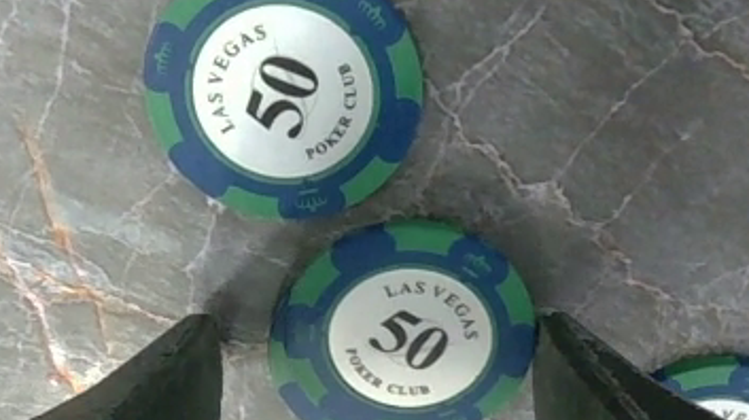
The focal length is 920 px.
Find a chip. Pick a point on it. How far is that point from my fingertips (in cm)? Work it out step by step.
Where the fingertips would meet: at (376, 329), depth ~ 15.0 cm
Chip: at (281, 73), depth ~ 13.0 cm
Forward = object depth - fingertip depth = 13.0 - 15.0 = -2.0 cm
Right of the fingertips ~ -1.3 cm
Down from the fingertips ~ -3.8 cm
Straight-line distance = sqrt(forward**2 + right**2 + down**2) = sqrt((-2.0)**2 + (-1.3)**2 + (-3.8)**2) = 4.5 cm
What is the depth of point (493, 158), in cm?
13.9
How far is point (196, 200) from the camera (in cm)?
14.2
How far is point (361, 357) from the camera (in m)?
0.148
